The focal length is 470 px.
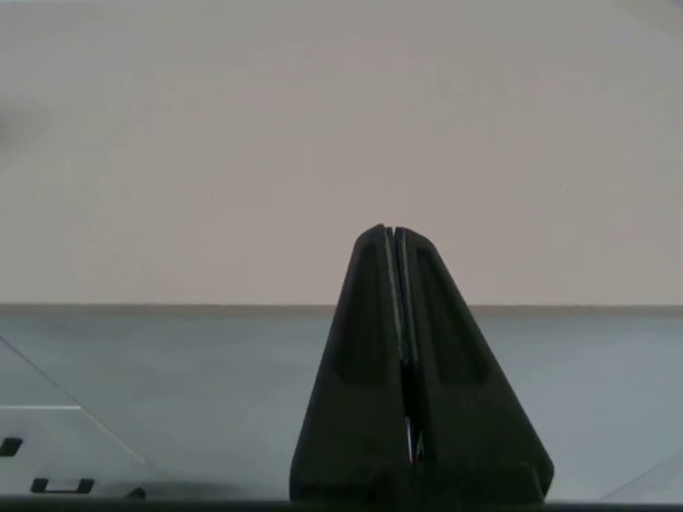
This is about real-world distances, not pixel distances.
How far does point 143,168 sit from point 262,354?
8.66 inches

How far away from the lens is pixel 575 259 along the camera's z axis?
0.381 m

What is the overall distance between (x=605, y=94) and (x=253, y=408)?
1.848 feet

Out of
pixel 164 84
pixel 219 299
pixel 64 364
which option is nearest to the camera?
pixel 219 299

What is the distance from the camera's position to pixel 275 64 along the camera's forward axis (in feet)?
1.998

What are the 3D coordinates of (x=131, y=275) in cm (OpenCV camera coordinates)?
(-16.9, 1.6, 38.1)

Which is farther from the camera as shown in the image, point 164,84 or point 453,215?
point 164,84

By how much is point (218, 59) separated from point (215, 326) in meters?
0.396

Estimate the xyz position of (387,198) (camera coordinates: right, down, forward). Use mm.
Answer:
(44, -54, 438)

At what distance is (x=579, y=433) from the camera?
1.786 feet

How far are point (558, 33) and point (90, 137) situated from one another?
61.6 centimetres

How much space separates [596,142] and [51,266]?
0.532m

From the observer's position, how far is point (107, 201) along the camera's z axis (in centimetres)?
43.7

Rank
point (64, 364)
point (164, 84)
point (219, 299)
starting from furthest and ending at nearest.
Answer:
point (164, 84)
point (64, 364)
point (219, 299)

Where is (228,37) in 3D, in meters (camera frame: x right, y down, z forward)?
(-0.160, -0.311, 0.665)

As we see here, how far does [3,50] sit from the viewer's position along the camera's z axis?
648 millimetres

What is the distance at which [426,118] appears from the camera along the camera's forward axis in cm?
52.6

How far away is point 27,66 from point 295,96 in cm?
36.2

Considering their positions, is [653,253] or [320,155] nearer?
[653,253]

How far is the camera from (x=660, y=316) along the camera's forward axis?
1.146 feet

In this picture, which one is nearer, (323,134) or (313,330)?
(313,330)

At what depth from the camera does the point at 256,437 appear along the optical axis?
0.643 meters

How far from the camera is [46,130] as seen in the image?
51.5cm
